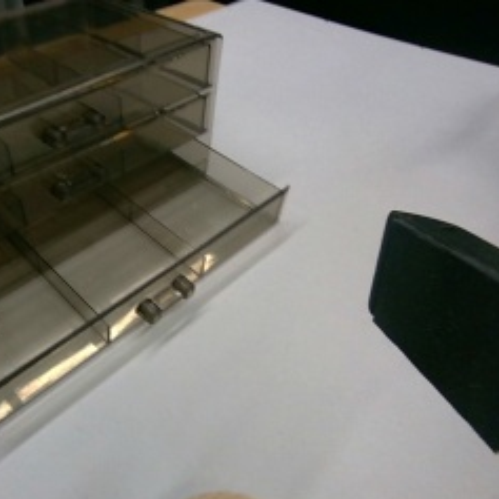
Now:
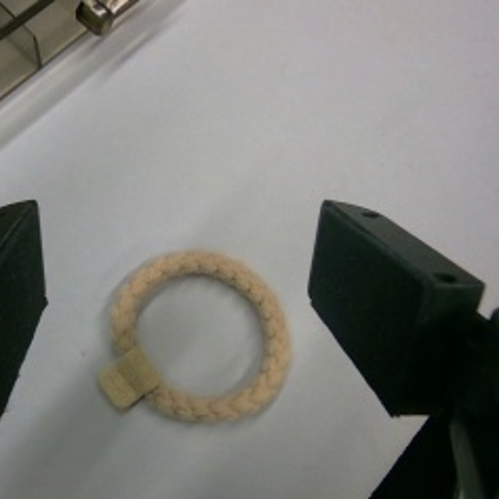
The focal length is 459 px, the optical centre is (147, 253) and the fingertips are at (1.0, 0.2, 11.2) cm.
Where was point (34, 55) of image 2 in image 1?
[106, 337]
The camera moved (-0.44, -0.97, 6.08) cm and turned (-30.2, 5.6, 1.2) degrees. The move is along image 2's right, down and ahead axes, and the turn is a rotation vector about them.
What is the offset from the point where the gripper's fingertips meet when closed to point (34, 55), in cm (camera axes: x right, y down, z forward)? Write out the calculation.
In image 1: (106, 337)
Lens distortion: small
Corrected for the turn = (106, 337) rotated by (30.2, -5.6, -1.2) degrees = (55, 88)
Parallax in y = 88 - 55 = 33 px
Pixels from centre = 88 - 253 = -165 px
Depth = (focal length * move down - pixels from centre * move ahead) / parallax = (459 * (-0.97) - (-165) * 6.08) / 33 = (-445.23 - (-1003.2)) / 33 = 557.97 / 33 = 16.9 cm
Right of the camera = (x - centre x) * depth / focal length = (34 - 147) * 16.9 / 459 = -4.2 cm
Down from the camera = (y - centre y) * depth / focal length = (55 - 253) * 16.9 / 459 = -7.3 cm
From the fingertips = (right, down, depth) - fingertips = (-4.2, -7.3, 16.9) - (1.0, 0.2, 11.2) = (-5.2, -7.5, 5.7) cm
If I closed now, would that point be between the fingertips? no
